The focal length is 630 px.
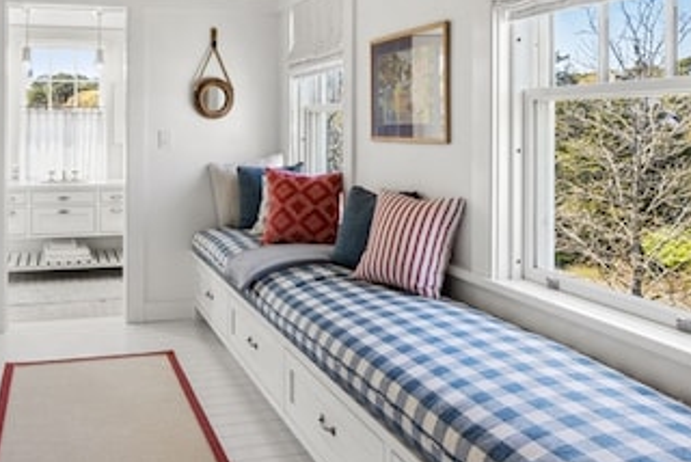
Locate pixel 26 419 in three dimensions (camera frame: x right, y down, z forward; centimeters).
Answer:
(-142, 85, 275)

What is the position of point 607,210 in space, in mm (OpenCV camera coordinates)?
(825, -87, 2313)

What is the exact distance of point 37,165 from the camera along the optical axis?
18.0 ft

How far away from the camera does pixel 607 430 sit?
1.57 m

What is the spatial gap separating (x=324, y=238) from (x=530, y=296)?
55.1 inches

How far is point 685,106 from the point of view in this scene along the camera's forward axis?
2001mm

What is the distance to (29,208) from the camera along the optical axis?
5223mm

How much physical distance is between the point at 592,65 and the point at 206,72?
271cm

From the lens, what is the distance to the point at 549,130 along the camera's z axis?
2.47 metres

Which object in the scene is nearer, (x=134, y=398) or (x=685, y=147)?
(x=685, y=147)

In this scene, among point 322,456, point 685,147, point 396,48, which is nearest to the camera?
point 685,147

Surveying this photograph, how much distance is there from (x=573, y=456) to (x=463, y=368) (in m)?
0.45

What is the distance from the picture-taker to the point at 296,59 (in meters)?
4.17

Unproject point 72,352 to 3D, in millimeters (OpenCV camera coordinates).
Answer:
(-1604, 723, 3617)

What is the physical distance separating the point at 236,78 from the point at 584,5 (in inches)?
105

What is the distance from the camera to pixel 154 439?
2.70m

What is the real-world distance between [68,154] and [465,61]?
14.0ft

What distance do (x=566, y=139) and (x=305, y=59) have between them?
2.07 meters

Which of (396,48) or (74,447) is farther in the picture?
(396,48)

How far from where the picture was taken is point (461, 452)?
160 cm

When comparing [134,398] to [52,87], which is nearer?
[134,398]

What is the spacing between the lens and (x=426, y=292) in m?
2.66

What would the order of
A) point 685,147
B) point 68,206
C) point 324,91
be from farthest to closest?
point 68,206
point 324,91
point 685,147
